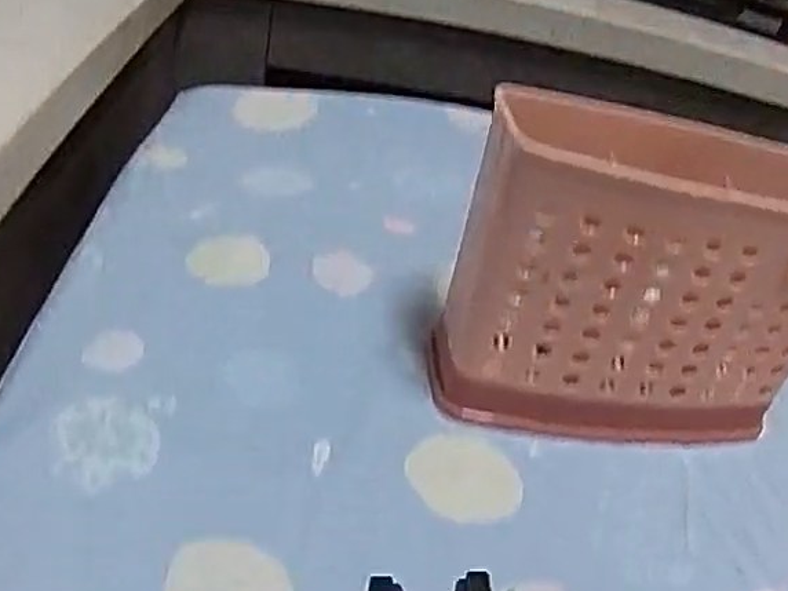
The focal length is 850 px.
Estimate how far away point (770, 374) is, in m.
0.411
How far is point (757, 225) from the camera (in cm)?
33.5
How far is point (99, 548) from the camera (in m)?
0.309
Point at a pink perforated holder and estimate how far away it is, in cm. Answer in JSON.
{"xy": [644, 277], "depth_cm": 35.1}
